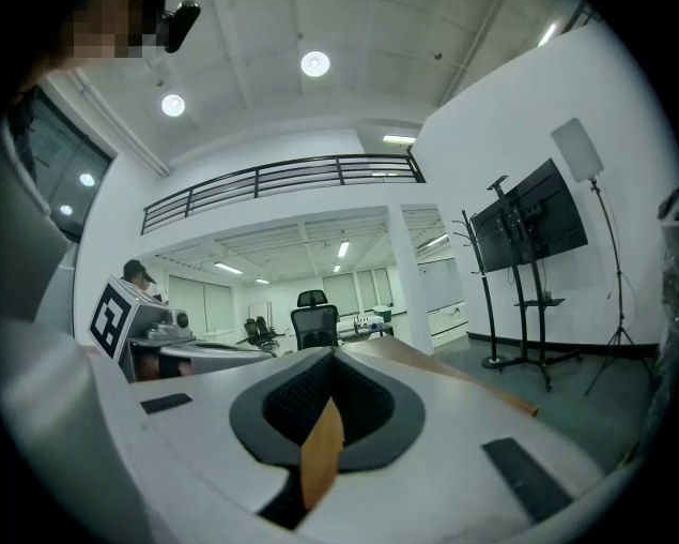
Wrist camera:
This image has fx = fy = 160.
### For this image, determine the depth of the surface at column 348, row 275. Report lengths in m.
6.41 m

### Can you tell me whether the surface at column 471, row 253 or the surface at column 381, row 159 is closer to the camera?
The surface at column 471, row 253

### the surface at column 451, row 183 or the surface at column 211, row 183 nearer to camera
The surface at column 451, row 183

### Depth to the surface at column 345, row 214, please. Report lengths in m.
2.52 m

### How far is the surface at column 339, row 212 from me, looking through this camera (m)?
2.40 m

